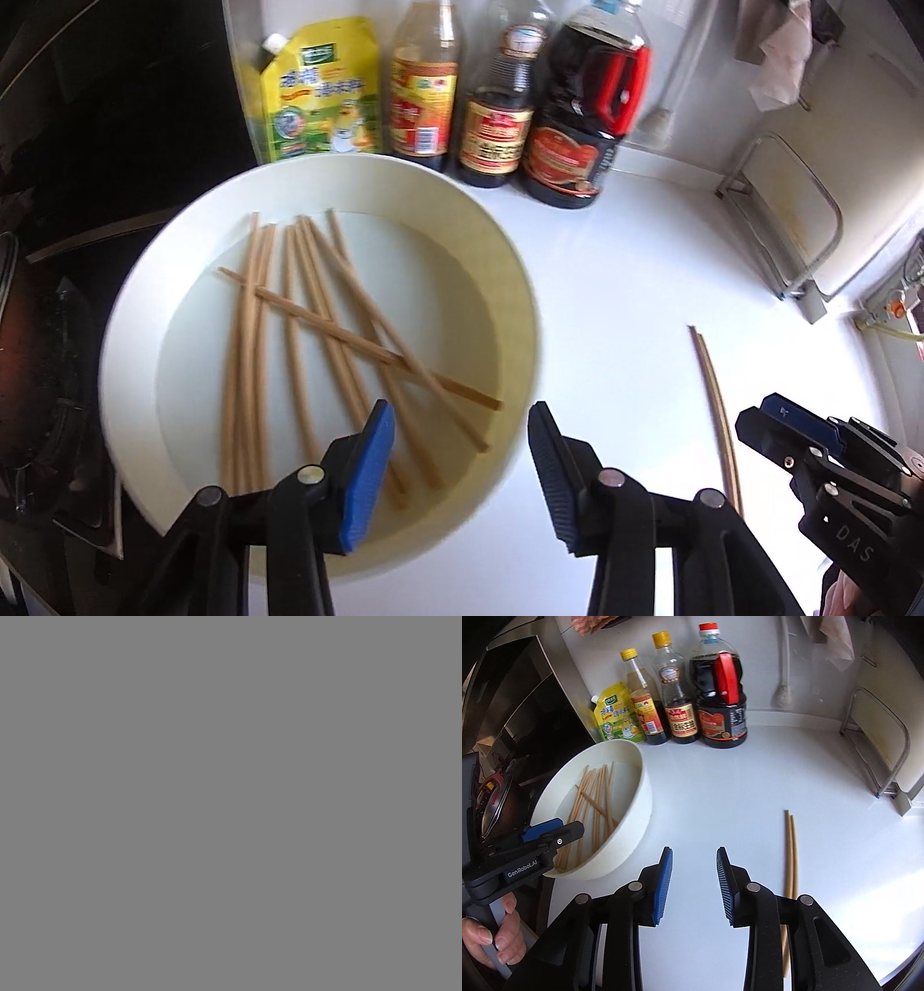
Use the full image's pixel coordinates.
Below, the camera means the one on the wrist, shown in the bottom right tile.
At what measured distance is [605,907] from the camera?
0.067 metres

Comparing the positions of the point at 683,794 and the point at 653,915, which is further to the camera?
the point at 683,794

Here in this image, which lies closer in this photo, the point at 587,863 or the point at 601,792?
the point at 587,863

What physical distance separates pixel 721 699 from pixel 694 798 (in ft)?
0.610

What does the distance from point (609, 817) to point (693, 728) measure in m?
0.248

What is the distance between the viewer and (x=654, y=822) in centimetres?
29.0

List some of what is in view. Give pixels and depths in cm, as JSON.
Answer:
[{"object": "white counter", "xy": [722, 795], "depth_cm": 29.3}]

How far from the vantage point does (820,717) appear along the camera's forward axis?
0.314m

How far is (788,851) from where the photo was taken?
21.8 cm

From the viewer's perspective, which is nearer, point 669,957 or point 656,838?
point 669,957

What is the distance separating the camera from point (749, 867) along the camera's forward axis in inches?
8.77

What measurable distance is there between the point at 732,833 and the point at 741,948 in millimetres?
164

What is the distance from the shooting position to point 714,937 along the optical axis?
0.182 metres

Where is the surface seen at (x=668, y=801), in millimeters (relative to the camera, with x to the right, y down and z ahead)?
(-45, -19, 307)

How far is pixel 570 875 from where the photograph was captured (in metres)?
0.178

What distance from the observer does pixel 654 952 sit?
0.180 metres

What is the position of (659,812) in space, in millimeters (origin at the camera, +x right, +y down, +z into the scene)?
(-60, 0, 299)

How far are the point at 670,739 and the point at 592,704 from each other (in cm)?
24.9
